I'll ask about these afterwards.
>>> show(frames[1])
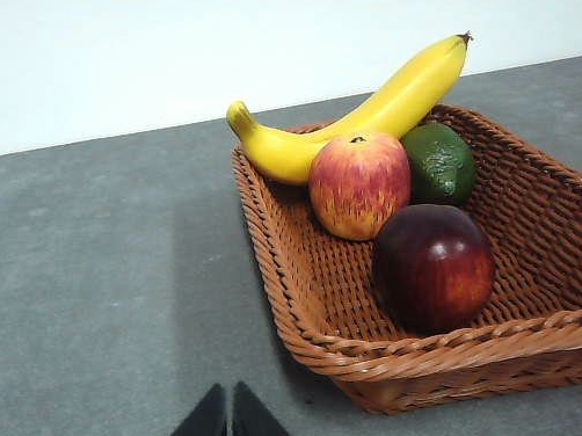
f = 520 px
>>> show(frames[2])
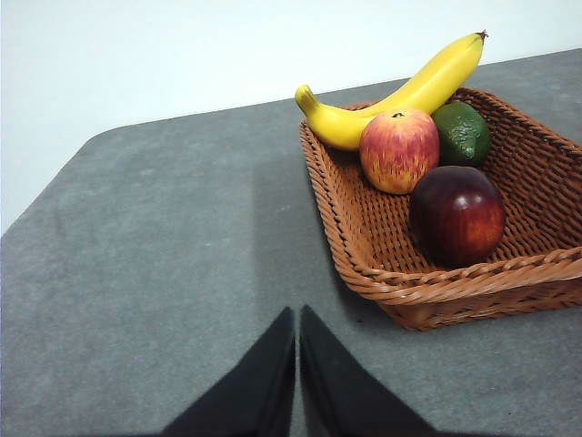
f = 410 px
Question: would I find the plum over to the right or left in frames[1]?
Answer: right

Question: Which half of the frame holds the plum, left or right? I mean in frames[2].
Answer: right

